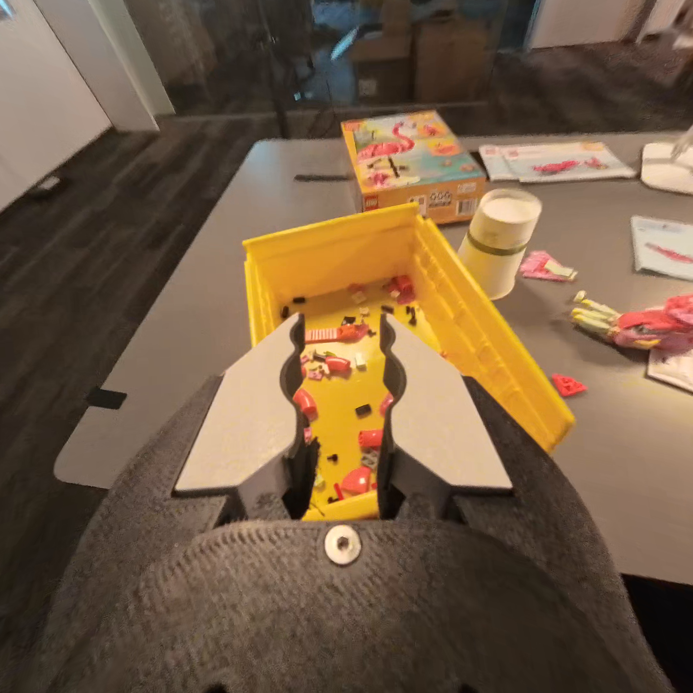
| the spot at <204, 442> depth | 2.8 in |
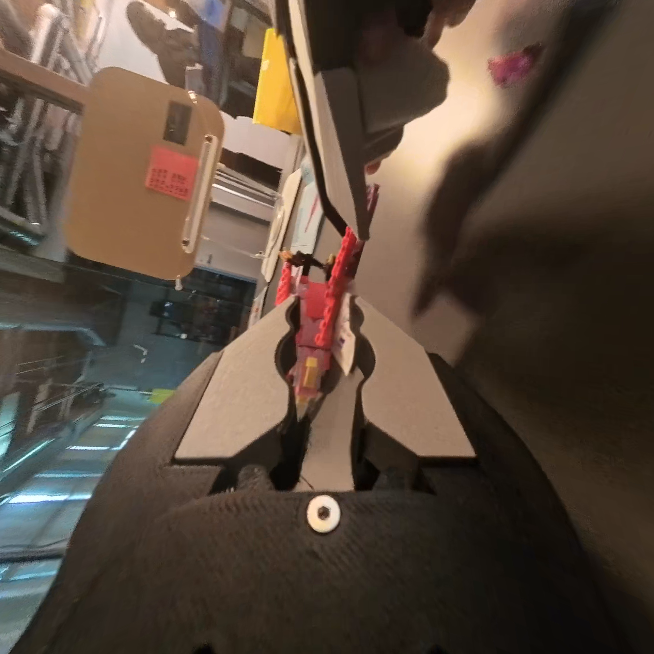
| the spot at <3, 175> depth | 98.2 in |
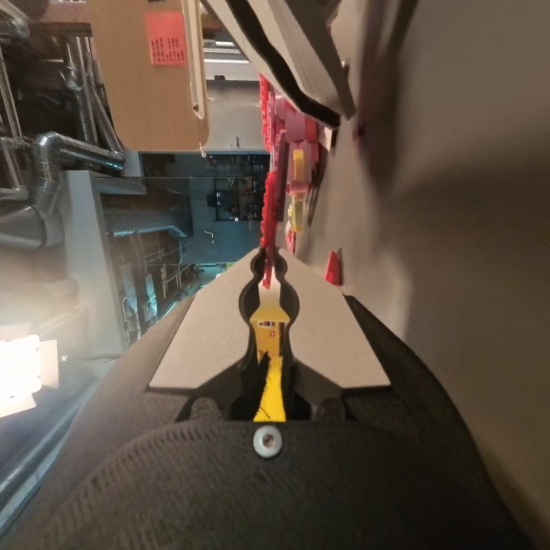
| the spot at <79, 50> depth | 98.8 in |
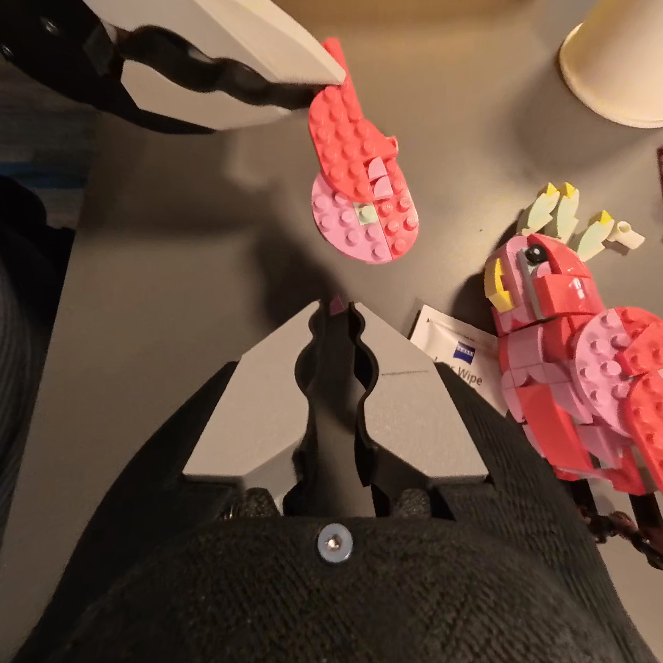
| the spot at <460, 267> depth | 6.3 in |
